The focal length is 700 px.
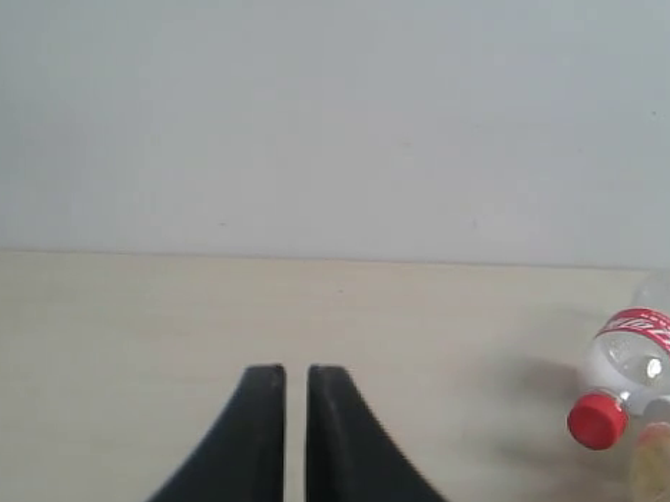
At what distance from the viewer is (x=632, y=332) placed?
0.494 m

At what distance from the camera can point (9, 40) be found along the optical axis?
22.80 inches

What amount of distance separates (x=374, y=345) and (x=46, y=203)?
34.0cm

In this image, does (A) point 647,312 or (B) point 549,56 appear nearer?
(A) point 647,312

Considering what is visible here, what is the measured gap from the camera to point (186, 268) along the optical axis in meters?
0.676

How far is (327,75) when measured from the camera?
0.611m

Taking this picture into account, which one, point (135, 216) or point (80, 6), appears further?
point (135, 216)

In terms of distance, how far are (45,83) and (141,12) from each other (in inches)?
4.28

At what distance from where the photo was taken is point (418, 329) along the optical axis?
601 millimetres

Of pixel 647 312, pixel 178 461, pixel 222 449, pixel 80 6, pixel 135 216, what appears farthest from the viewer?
pixel 135 216

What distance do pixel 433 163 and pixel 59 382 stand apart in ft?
1.232

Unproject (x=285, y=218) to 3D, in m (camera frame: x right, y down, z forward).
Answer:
(-0.048, -0.032, 0.683)

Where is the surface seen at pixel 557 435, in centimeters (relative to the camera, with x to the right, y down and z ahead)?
(14.8, 12.3, 48.8)

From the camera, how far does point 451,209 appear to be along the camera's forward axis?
69.0 cm

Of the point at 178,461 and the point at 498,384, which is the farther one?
the point at 498,384

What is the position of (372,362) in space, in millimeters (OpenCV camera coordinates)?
(29, 86, 550)

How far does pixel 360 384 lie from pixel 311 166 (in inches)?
8.85

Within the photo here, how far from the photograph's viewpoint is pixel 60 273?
0.648m

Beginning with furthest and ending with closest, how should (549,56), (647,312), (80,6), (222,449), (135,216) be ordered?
(135,216), (549,56), (80,6), (647,312), (222,449)

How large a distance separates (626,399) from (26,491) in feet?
1.201

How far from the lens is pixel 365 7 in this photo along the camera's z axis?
58.4 centimetres

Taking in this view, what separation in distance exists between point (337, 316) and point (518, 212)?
8.58 inches

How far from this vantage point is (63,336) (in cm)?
55.1
